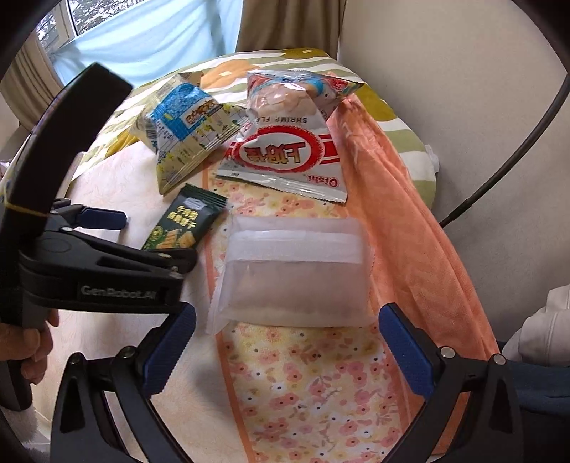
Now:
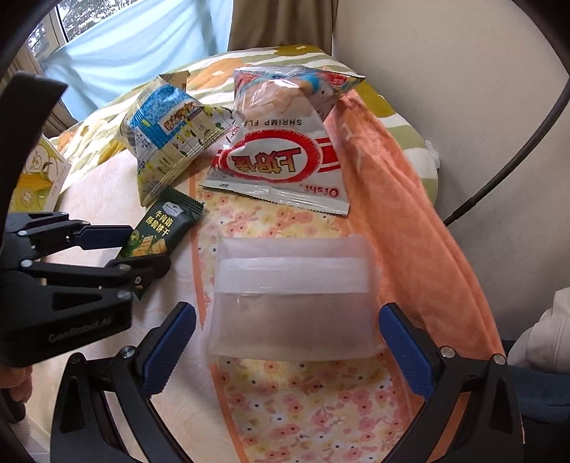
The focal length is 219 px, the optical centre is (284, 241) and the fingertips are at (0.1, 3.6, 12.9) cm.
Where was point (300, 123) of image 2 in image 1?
[306, 121]
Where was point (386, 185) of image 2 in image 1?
[378, 174]
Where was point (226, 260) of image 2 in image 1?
[239, 233]
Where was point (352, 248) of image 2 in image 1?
[348, 226]
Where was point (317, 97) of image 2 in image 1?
[321, 99]
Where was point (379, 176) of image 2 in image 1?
[373, 166]
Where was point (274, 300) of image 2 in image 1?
[280, 267]
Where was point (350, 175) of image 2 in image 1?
[348, 168]
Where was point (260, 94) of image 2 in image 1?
[271, 95]
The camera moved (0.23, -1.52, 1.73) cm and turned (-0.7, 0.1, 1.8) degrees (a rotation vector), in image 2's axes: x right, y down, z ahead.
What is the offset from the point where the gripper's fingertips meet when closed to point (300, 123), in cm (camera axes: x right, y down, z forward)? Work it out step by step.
In image 1: (306, 121)
Lens distortion: too large to triangulate
Estimated depth ≈ 11.8 cm
Right of the camera ≈ 0.9 cm
Down from the camera ≈ -7.1 cm
Offset = (right, down, depth) - fingertips = (0.9, -7.1, 11.8) - (0.1, 3.6, 12.9) = (0.8, -10.7, -1.1) cm
Would closing now pinch that exact spot? no
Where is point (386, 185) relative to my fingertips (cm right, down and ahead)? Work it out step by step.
In image 1: (378, 174)
Lens distortion: too large to triangulate
Estimated depth ≈ 11.5 cm
Right of the camera ≈ 5.9 cm
Down from the camera ≈ -3.3 cm
Offset = (right, down, depth) - fingertips = (5.9, -3.3, 11.5) - (0.1, 3.6, 12.9) = (5.8, -6.9, -1.4) cm
Would closing now pinch that exact spot? no
